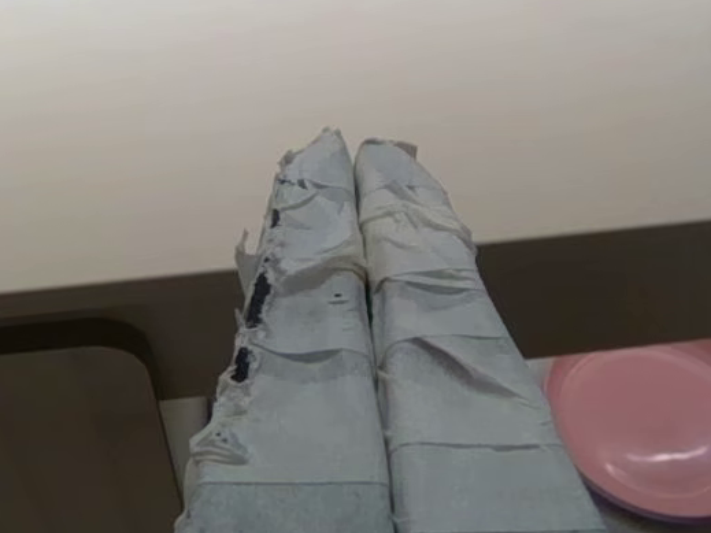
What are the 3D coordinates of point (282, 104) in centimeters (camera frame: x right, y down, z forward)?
(-3.7, -8.1, 44.4)

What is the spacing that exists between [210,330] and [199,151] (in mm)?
87

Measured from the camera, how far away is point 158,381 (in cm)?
41.5

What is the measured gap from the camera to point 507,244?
1.251 feet

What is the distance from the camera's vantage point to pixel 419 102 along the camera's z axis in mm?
447

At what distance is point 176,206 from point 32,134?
0.305 feet

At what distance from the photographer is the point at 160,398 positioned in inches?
16.71

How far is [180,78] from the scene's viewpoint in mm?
458

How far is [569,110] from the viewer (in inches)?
17.43

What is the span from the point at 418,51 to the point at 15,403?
0.271 metres

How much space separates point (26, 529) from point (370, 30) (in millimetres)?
336

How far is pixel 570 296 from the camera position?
0.411 metres

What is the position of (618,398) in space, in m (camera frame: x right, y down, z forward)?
(0.230, 0.115, 0.818)

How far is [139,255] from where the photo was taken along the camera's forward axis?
14.60 inches

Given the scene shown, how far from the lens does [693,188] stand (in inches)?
15.96

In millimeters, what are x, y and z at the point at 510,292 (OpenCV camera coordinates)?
(67, 11, 401)
